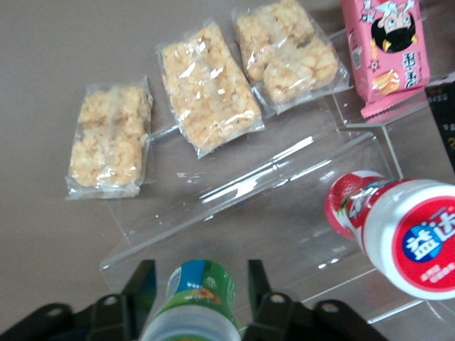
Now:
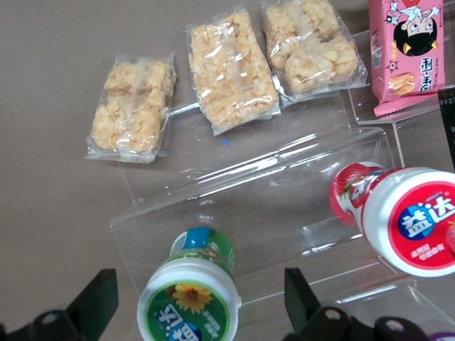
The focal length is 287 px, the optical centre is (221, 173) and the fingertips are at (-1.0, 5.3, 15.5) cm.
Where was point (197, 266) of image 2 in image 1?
[192, 317]
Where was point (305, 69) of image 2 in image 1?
[284, 78]
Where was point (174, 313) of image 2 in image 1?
out of view
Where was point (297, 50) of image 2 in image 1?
[273, 59]
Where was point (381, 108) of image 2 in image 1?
[368, 109]
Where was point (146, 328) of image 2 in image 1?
out of view
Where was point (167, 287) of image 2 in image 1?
out of view
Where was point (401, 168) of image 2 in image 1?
[399, 181]
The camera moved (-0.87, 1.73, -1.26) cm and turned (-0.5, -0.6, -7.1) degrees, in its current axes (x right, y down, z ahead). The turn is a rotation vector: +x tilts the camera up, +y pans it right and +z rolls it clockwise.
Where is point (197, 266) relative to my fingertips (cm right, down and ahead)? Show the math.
Match in image 1: (192, 317)
Lens distortion: small
With the camera's turn undone = (192, 317) rotated by (0.5, 0.6, 7.1) degrees = (178, 309)
Shift in y = 309 − 266 = 43 px
Pixels from centre = 309 − 173 = 136 px
Depth = (focal length × move down − pixels from centre × move ahead) ÷ shift = (287 × 1.73 − 136 × (-1.26)) ÷ 43 = (496.51 − (-171.36)) ÷ 43 = 667.87 ÷ 43 = 15.5 cm
Right of the camera = (x − centre x) × depth ÷ focal length = (197 − 221) × 15.5 ÷ 287 = -1.3 cm
Down from the camera = (y − centre y) × depth ÷ focal length = (266 − 173) × 15.5 ÷ 287 = 5.0 cm
Offset = (right, down, depth) − fingertips = (-1.3, 5.0, 15.5) − (-1.0, 5.3, 15.5) = (-0.3, -0.3, 0.0) cm
Between the fingers? yes
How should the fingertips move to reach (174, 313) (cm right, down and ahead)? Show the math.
Match in image 1: out of view, so can't triangulate
Estimated depth ≈ 14.9 cm
Right of the camera = (x − centre x) × depth ÷ focal length = (174 − 221) × 14.9 ÷ 287 = -2.4 cm
Down from the camera = (y − centre y) × depth ÷ focal length = (313 − 173) × 14.9 ÷ 287 = 7.3 cm
Offset = (right, down, depth) − fingertips = (-2.4, 7.3, 14.9) − (-1.0, 5.3, 15.5) = (-1.4, 2.0, -0.6) cm
Between the fingers? no
